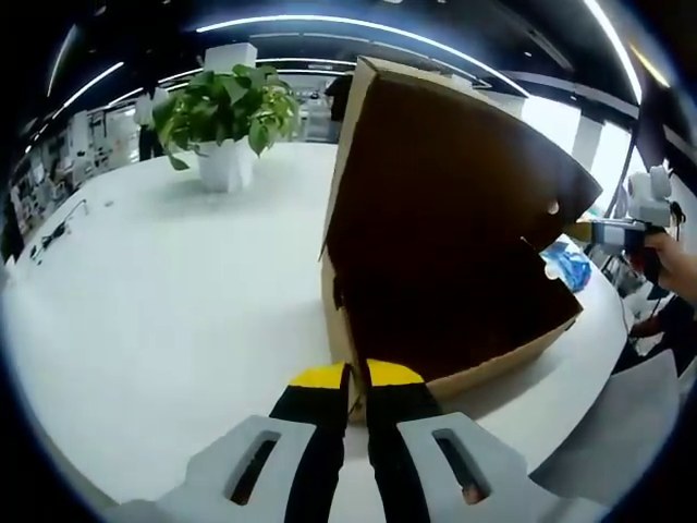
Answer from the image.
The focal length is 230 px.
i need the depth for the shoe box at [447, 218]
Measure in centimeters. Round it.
20

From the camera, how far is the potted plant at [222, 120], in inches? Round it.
13

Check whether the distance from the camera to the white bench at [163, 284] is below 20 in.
yes

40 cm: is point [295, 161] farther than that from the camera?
yes

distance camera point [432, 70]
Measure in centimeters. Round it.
427

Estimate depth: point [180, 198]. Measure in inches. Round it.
17

